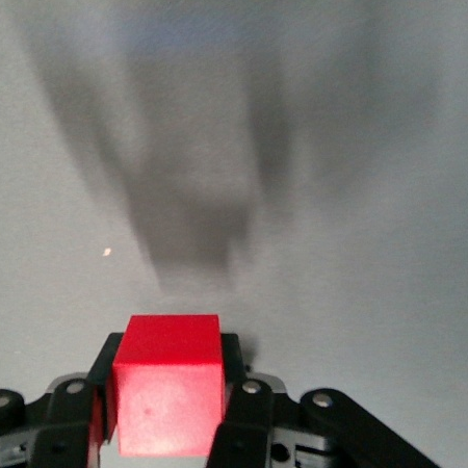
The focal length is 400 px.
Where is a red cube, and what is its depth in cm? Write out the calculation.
Position in the image: (169, 361)
Edge pixels: (114, 385), (224, 385)
Size in pixels = 224 - 114 = 110 px
Actual size ≈ 3.4 cm
Distance from the camera = focal length * actual size / size in pixels = 400 * 3.4 / 110 = 12.4 cm
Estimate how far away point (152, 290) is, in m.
0.191
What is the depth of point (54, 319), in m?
0.204
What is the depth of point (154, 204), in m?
0.167
